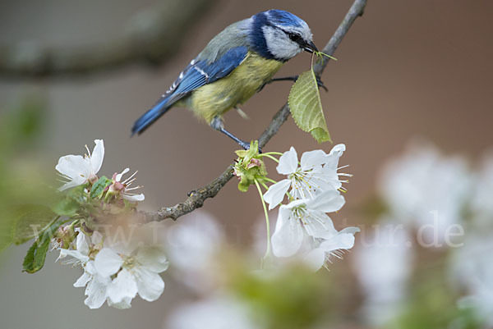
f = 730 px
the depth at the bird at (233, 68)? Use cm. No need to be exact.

37 centimeters

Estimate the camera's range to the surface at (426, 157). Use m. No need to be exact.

0.23 meters

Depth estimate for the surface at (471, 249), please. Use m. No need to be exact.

0.21 meters

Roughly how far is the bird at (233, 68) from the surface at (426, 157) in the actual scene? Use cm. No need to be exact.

16 centimeters

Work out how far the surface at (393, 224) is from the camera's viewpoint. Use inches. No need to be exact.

9 inches

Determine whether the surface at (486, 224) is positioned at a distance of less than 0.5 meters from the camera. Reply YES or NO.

YES

